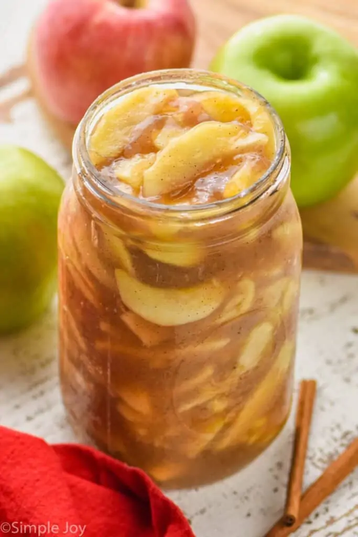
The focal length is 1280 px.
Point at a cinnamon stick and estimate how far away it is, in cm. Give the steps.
Pixel: (299, 449)
Edge pixels: (290, 525), (309, 380)
Size in pixels = sqrt((309 - 290)^2 + (525 - 380)^2) = 146 px
Actual size: about 6.4 cm
Depth = focal length * actual size / size in pixels = 1280 * 6.4 / 146 = 56.1 cm
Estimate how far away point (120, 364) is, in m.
0.502
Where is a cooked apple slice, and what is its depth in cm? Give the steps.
Pixel: (259, 399)
Edge pixels: (220, 449), (294, 345)
Size in pixels = sqrt((294 - 220)^2 + (449 - 345)^2) = 128 px
Actual size: about 5.3 cm
Depth = focal length * actual size / size in pixels = 1280 * 5.3 / 128 = 53.0 cm
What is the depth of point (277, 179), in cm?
47.0
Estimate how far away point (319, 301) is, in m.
0.616
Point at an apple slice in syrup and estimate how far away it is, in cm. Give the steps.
Pixel: (169, 300)
Edge pixels: (120, 296), (219, 305)
Size in pixels = sqrt((219 - 120)^2 + (305 - 296)^2) = 99 px
Actual size: about 3.7 cm
Depth = focal length * actual size / size in pixels = 1280 * 3.7 / 99 = 47.8 cm
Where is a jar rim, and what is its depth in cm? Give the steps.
Pixel: (177, 210)
Edge pixels: (74, 139), (286, 152)
Size in pixels = sqrt((286 - 74)^2 + (152 - 139)^2) = 212 px
Actual size: about 7.9 cm
Depth = focal length * actual size / size in pixels = 1280 * 7.9 / 212 = 47.7 cm
